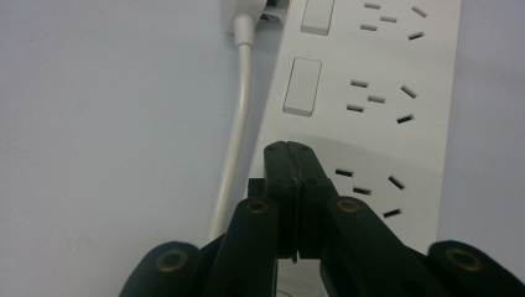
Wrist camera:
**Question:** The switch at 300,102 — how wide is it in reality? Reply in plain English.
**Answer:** The width across the switch at 300,102 works out to 13 mm.

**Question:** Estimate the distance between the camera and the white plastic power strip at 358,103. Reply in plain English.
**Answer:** From the viewpoint of this photo, the white plastic power strip at 358,103 is 127 mm away.

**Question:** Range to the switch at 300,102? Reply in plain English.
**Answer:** The z-distance from the camera to the switch at 300,102 is 128 mm.

